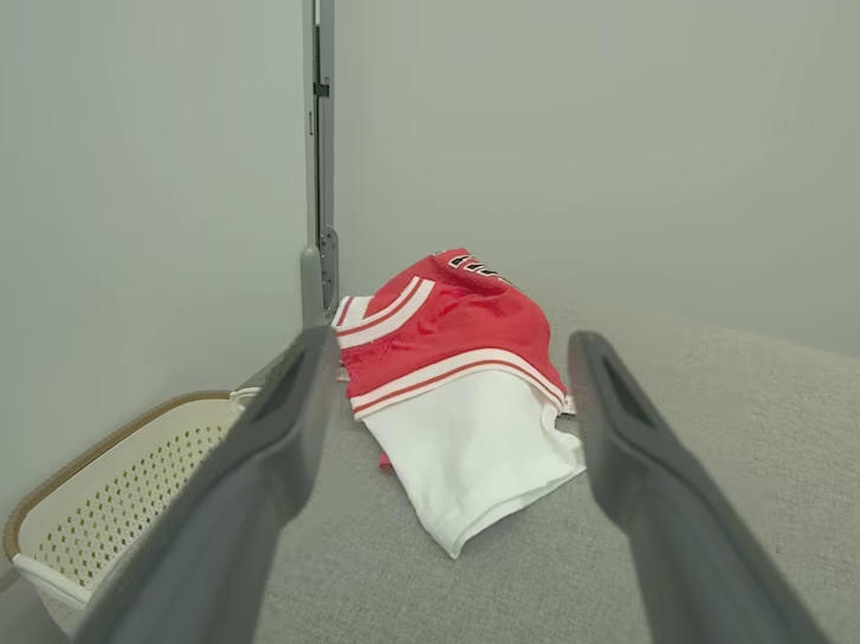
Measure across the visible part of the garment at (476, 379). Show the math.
Actual size ≈ 14.2 cm
Endpoints: (378, 441), (549, 334)
Size in the image = √((549 - 378)² + (441 - 334)²) = 202 px
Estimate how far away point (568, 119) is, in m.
0.864
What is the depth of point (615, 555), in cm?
30.1
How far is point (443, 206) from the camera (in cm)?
99.8
